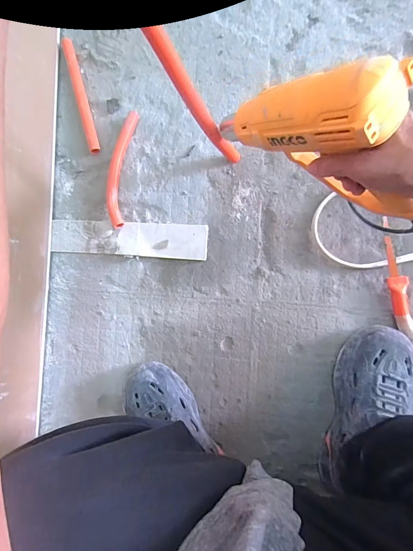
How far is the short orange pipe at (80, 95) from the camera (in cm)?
58.9
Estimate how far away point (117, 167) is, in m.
0.560
